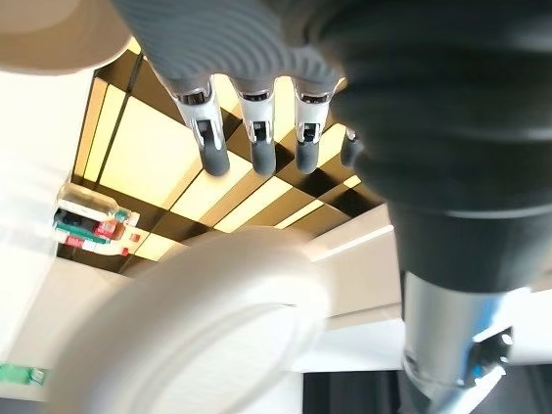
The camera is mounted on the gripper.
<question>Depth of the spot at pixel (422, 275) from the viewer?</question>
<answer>78 mm</answer>
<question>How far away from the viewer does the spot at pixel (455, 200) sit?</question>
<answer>60 mm</answer>
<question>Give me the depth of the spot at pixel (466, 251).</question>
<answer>67 mm</answer>
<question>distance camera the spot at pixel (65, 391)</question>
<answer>158 mm</answer>
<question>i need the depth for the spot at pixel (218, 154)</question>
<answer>160 mm</answer>
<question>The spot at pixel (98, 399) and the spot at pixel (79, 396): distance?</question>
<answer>10 mm</answer>
